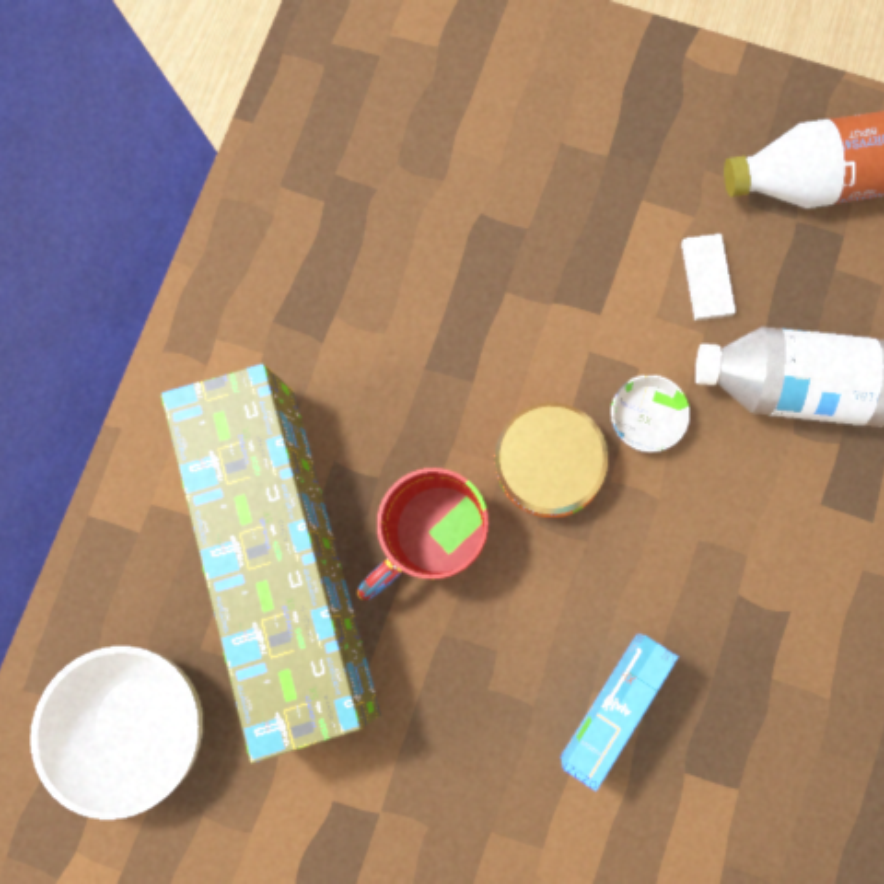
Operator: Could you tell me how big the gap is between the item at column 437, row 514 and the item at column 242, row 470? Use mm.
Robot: 13
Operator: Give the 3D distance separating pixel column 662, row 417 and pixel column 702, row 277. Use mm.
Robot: 118
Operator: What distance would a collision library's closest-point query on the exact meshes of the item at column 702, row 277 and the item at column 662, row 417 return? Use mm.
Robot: 61
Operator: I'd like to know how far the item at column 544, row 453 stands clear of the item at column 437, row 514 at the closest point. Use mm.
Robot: 19
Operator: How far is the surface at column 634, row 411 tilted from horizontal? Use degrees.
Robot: 0
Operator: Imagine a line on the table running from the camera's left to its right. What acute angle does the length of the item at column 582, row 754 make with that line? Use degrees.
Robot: 56
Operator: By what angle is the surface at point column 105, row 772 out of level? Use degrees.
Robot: 50
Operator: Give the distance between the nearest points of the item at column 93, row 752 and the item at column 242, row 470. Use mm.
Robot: 40
